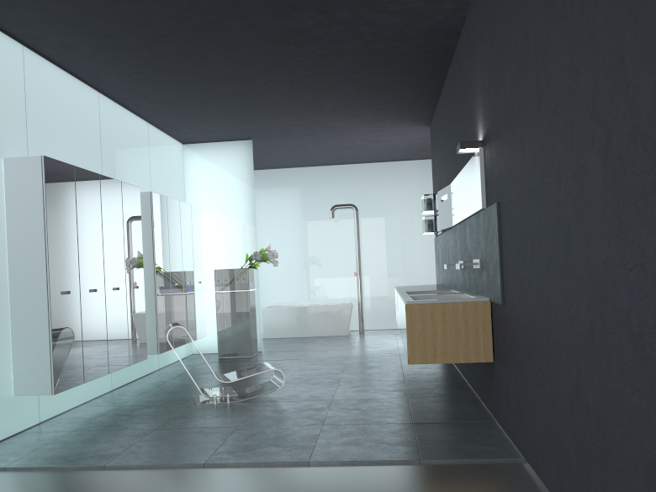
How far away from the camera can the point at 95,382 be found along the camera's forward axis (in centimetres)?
872

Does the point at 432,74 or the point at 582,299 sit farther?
the point at 432,74

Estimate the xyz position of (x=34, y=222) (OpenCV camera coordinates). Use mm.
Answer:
(-2718, -218, 6802)

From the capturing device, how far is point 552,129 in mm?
3999

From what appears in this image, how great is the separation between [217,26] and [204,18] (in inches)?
10.5

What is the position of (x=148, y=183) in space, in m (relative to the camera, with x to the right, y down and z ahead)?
(-2.72, -0.94, 11.21)

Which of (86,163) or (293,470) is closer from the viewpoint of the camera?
(293,470)

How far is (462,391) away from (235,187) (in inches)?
257

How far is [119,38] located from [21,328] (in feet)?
9.80

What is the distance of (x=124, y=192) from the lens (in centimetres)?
893

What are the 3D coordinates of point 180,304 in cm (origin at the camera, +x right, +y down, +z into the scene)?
(-223, 88, 1115)

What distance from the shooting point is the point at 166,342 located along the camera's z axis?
34.0 feet

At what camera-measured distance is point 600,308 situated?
3269mm

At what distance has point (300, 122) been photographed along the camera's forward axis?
473 inches

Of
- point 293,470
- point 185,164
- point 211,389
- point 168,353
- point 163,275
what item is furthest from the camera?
point 185,164

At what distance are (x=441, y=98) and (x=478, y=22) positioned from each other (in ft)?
12.7

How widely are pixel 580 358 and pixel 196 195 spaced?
34.1 ft

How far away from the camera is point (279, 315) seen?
15.8 metres

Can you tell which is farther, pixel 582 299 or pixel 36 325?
pixel 36 325

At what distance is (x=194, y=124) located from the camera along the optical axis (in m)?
11.8

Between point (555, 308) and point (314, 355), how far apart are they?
8.43 metres

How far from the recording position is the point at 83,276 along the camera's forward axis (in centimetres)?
757

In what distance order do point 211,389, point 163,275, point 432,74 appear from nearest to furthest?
1. point 211,389
2. point 432,74
3. point 163,275
